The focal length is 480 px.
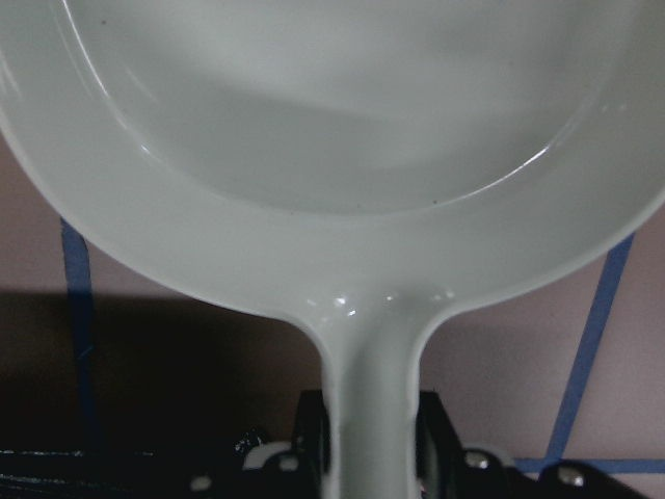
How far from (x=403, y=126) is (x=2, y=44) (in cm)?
13.9

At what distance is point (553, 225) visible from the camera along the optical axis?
0.168m

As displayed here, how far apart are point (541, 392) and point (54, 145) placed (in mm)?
241

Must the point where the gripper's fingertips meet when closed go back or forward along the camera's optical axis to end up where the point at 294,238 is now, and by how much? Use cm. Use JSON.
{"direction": "forward", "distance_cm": 2.8}

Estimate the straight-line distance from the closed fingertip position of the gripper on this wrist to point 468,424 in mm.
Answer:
112

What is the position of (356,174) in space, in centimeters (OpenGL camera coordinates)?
(0.9, 3.1, -20.0)

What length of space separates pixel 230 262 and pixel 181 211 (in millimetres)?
30

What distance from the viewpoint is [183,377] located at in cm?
22.9

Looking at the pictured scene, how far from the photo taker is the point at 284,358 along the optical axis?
0.229 metres

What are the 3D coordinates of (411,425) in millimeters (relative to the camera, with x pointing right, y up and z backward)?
(23, -52, -142)

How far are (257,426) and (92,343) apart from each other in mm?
87

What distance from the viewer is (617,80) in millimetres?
175

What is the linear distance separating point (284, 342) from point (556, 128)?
0.487 feet

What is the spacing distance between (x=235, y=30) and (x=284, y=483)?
0.154 metres

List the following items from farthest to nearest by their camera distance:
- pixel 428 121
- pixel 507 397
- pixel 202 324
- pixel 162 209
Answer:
pixel 507 397 → pixel 202 324 → pixel 428 121 → pixel 162 209

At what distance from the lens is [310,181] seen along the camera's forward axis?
20.0cm

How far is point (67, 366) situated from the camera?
22.2 centimetres

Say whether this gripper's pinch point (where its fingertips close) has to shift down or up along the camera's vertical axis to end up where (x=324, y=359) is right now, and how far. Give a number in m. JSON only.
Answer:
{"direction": "up", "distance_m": 0.023}

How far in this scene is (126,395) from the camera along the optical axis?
230 millimetres

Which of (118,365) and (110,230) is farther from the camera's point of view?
(118,365)

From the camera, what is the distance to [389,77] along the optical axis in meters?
0.190

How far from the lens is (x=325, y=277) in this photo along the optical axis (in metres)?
0.172

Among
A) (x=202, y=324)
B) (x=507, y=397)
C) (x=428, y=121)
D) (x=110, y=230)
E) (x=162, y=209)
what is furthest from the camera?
(x=507, y=397)

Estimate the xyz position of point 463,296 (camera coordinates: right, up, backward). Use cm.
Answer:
(4.2, -1.5, -15.9)

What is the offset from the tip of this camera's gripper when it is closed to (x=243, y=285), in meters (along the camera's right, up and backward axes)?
(-0.042, 0.046, 0.000)

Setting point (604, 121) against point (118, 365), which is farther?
point (118, 365)

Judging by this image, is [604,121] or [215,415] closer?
[604,121]
